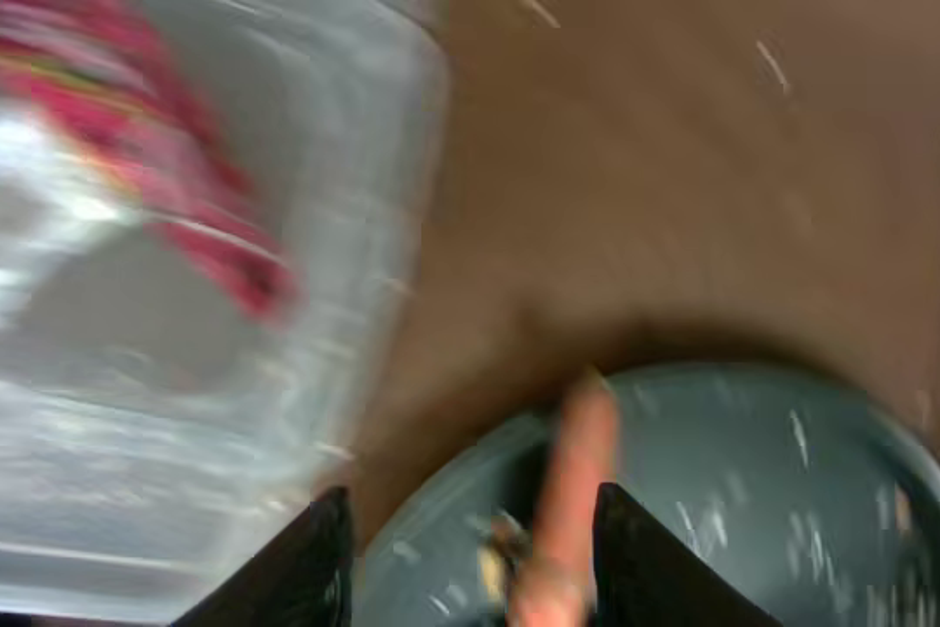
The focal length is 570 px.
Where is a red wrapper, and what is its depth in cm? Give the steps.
Location: (181, 175)
Edge pixels: (101, 172), (182, 80)
Size in pixels = sqrt((182 - 101)**2 + (172 - 80)**2) = 123 px
Physical size ~ 4.4 cm
Distance from the camera = focal length * physical size / size in pixels = 570 * 4.4 / 123 = 20.4 cm
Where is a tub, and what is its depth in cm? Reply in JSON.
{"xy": [376, 296], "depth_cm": 23.8}
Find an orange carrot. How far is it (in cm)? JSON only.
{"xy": [568, 497], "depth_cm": 23.8}
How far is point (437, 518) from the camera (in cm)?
25.2
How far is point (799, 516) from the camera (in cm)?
28.8
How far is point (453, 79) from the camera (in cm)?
23.5
